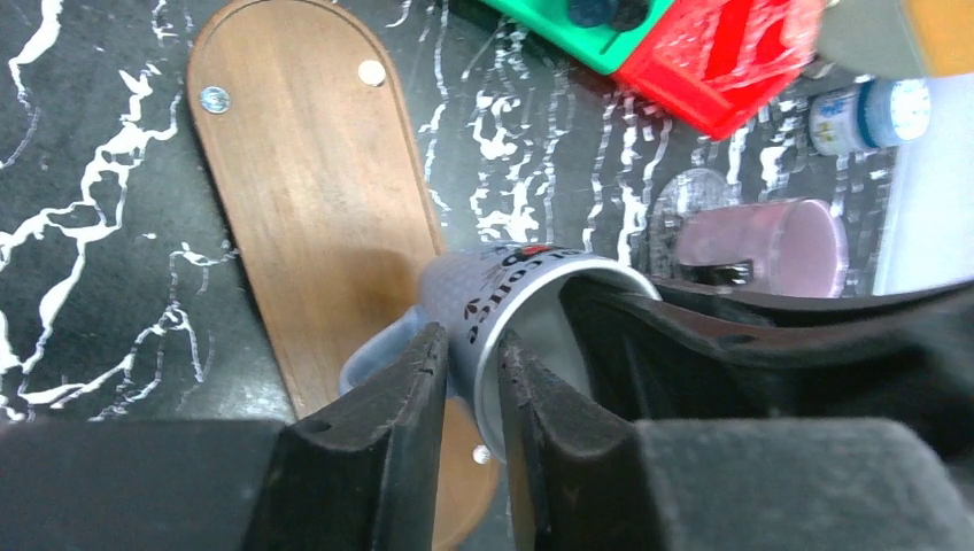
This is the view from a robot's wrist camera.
- forward distance from fingertips along the approach axis to the white-and-grey printed mug at 488,287: 0.8 centimeters.
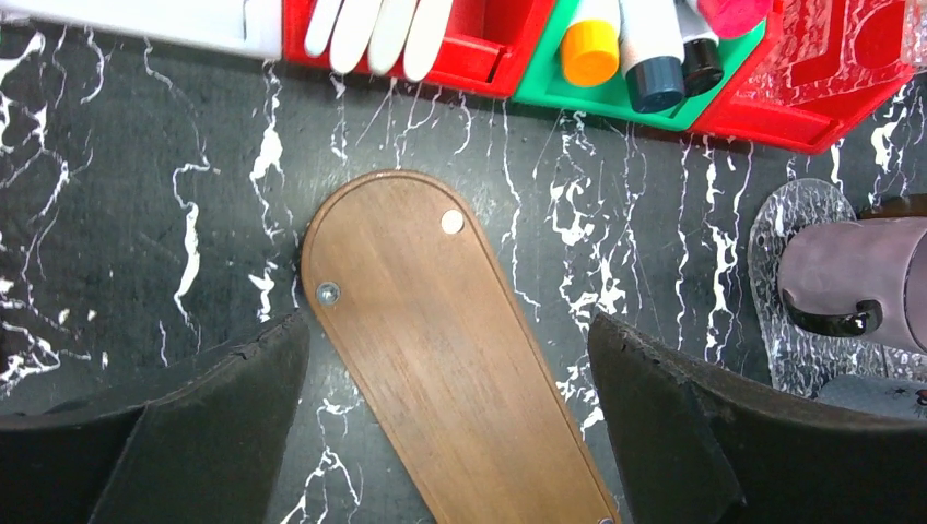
- forward distance from fingertips along the approach axis to the orange cap at 590,38: 14.6 centimeters.
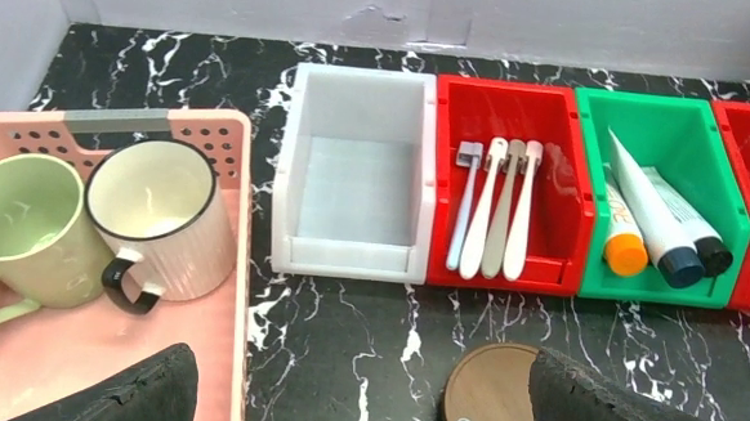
- forward distance from fingertips along the approach axis to the green mug at 22,229: 22.2 centimeters.
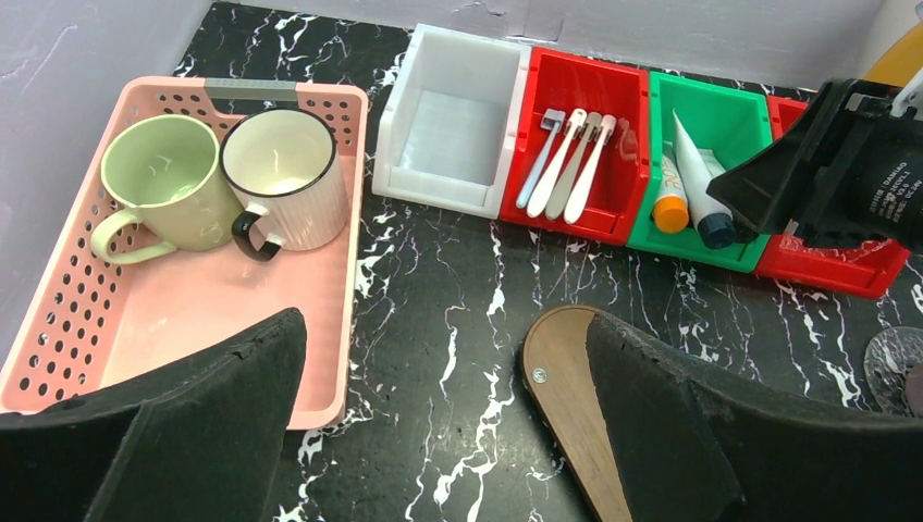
- forward distance from fingertips along the approach axis to the white mug at 280,158: 23.8 centimeters.
